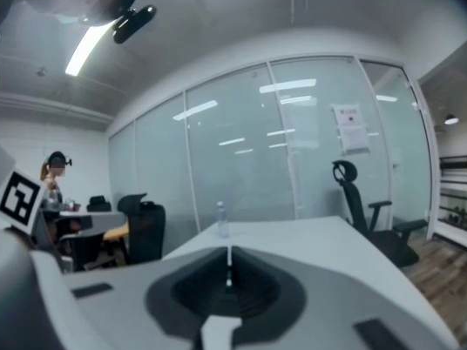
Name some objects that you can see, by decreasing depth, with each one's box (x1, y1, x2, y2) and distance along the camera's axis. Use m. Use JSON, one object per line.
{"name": "black office chair", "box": [118, 193, 166, 264], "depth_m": 0.813}
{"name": "clear plastic bottle", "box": [217, 201, 229, 239], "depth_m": 0.791}

